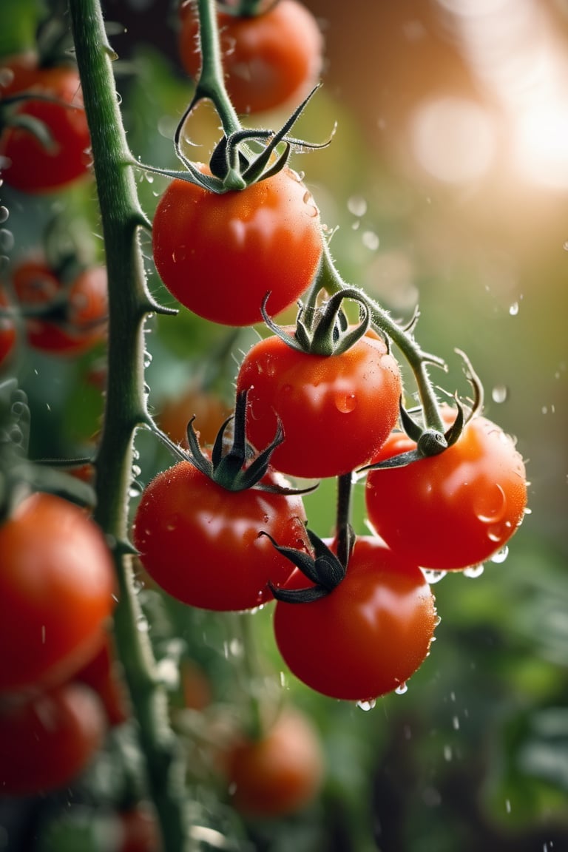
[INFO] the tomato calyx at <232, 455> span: 3 cm
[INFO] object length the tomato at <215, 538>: 3 cm
